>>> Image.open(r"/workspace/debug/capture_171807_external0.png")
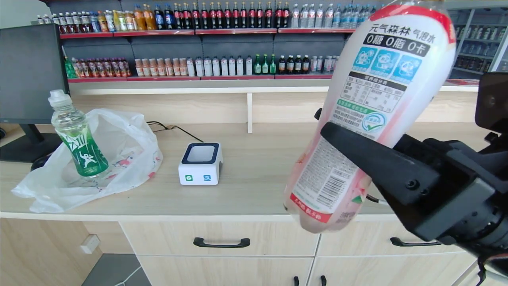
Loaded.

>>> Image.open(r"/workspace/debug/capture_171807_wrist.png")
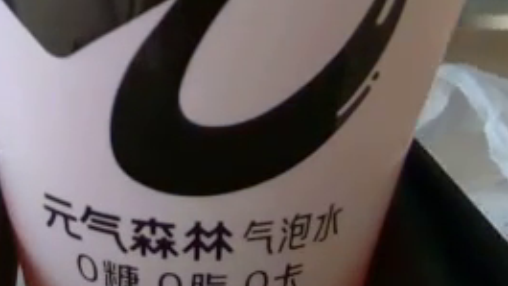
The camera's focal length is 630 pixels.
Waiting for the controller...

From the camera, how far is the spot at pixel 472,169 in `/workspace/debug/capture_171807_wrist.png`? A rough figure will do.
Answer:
728 mm
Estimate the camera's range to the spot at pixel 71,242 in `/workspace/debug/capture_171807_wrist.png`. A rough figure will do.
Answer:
76 mm
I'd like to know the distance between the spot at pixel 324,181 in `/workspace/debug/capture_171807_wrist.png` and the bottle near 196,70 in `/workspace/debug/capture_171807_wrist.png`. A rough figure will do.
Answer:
22 mm
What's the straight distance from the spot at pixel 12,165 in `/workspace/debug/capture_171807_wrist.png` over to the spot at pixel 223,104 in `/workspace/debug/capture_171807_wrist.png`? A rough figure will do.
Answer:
29 mm
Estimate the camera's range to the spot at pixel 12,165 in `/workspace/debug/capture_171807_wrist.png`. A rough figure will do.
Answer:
74 mm
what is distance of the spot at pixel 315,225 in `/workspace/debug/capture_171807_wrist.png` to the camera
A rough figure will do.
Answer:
78 mm
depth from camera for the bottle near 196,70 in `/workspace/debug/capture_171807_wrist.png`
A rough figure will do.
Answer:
62 mm
